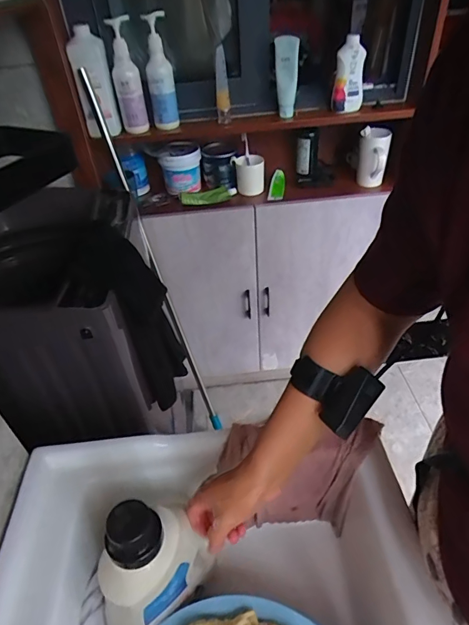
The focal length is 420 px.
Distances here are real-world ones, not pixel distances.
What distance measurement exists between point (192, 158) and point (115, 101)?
264 millimetres

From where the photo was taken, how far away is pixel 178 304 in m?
1.286

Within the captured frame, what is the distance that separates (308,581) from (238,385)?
3.396 feet

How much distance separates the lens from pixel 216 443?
61.4cm

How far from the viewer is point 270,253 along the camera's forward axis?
4.205ft

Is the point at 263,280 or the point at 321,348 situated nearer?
the point at 321,348

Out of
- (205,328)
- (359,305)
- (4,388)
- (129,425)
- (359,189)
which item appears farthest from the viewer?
(205,328)

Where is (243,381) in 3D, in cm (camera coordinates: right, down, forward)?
(3.5, 27.6, 167.2)

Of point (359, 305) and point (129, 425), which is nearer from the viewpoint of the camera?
point (359, 305)

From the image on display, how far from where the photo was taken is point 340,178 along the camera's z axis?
4.068ft

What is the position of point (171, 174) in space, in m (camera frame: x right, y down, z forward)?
(-0.183, -0.404, 1.223)

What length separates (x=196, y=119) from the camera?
1104mm

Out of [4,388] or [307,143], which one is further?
[307,143]

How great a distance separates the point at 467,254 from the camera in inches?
10.54

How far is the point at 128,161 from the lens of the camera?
3.953 feet

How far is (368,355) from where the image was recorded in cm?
45.0

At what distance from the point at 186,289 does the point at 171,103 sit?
514 mm

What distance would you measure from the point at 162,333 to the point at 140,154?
1.988 ft

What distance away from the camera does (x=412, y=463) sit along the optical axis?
1.441 m

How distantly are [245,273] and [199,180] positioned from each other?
1.038 feet

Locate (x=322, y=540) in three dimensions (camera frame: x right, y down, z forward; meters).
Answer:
(0.141, 0.365, 0.670)

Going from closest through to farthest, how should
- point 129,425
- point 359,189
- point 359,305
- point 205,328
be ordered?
point 359,305 < point 129,425 < point 359,189 < point 205,328

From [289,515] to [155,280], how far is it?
48.7 centimetres
